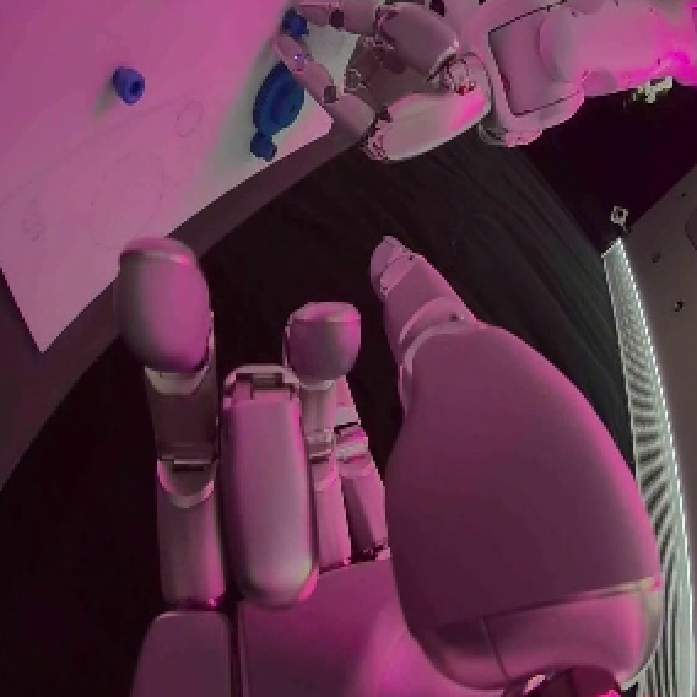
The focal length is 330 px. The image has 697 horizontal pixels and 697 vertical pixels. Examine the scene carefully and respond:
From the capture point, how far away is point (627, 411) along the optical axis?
1252mm

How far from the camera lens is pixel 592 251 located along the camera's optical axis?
202.2 centimetres

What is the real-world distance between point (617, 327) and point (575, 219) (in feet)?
2.727

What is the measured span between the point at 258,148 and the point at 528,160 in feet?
8.220

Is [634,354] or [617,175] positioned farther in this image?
[617,175]

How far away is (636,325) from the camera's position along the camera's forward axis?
1.494m

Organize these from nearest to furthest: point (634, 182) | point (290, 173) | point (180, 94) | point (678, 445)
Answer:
point (180, 94)
point (290, 173)
point (678, 445)
point (634, 182)

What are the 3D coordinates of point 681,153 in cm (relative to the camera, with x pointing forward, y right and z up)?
(156.9, 254.9, 131.7)

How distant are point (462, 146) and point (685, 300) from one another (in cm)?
147.6

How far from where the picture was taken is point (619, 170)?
1834 mm

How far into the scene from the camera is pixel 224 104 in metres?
0.223

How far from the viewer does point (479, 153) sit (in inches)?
67.80

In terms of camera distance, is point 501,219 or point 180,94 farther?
point 501,219

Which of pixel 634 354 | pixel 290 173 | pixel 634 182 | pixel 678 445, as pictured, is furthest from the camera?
pixel 634 182

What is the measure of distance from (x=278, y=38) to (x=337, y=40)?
9.9cm

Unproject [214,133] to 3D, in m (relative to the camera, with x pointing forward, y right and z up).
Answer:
(0.237, -0.111, 0.136)

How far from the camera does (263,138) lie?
28.7 cm

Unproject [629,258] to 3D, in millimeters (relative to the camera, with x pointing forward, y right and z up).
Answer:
(1837, 2049, 570)

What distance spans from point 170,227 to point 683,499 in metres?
1.639

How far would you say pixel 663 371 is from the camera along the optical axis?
1170 millimetres

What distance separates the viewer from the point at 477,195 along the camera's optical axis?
1.390 metres

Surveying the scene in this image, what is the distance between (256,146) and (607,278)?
8.506 ft

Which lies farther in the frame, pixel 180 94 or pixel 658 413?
pixel 658 413
